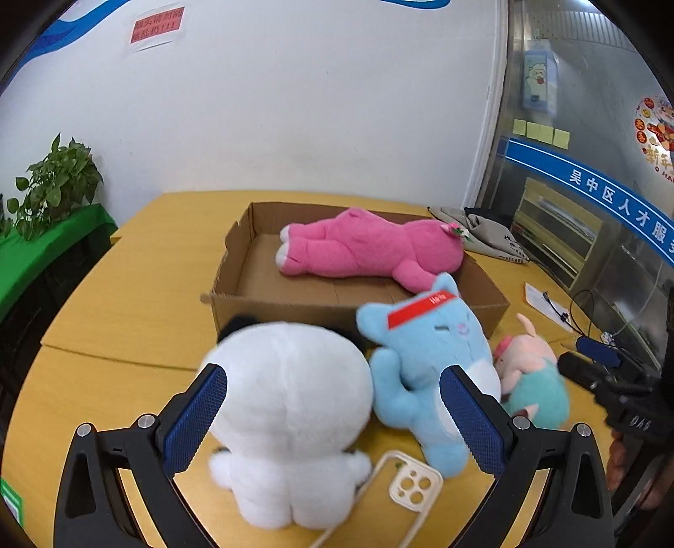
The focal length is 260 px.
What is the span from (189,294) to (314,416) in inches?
12.98

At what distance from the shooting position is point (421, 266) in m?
0.455

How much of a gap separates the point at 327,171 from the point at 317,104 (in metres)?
0.264

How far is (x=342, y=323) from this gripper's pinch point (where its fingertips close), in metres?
0.167

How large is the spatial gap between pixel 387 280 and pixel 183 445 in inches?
18.06

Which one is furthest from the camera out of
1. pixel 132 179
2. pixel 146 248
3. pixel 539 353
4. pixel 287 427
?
pixel 132 179

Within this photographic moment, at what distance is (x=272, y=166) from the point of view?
853mm

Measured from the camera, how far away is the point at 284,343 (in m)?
0.185

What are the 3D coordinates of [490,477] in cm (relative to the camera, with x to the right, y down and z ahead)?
(18.5, 22.1, 20.1)

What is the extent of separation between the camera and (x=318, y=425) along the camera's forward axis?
0.162 metres

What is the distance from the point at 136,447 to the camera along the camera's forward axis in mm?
47

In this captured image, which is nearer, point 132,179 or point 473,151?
point 132,179

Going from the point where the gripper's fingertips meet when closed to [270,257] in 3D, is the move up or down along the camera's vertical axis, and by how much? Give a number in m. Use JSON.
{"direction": "up", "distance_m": 0.097}

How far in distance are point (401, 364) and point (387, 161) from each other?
892mm

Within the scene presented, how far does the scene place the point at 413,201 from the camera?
1023mm

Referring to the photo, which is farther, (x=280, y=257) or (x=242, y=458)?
(x=280, y=257)

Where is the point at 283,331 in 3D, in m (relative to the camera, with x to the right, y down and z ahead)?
(-0.039, 0.033, 0.200)

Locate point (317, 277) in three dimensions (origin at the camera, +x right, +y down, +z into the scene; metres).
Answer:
(-0.027, -0.023, 0.461)

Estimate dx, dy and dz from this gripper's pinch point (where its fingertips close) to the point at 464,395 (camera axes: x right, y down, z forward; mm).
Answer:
(49, 4, -50)

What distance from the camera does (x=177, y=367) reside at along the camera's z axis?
0.909 ft

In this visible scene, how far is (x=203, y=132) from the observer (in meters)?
0.718

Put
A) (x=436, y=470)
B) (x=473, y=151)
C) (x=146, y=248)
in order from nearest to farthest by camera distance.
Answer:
1. (x=436, y=470)
2. (x=146, y=248)
3. (x=473, y=151)

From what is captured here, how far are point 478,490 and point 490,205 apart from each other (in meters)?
1.199

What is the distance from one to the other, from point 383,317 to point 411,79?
0.954m

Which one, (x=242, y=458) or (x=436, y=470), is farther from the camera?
(x=436, y=470)

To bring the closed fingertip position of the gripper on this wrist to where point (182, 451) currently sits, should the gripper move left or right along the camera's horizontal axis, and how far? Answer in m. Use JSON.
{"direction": "left", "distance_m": 0.048}

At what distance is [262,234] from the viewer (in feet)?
1.865
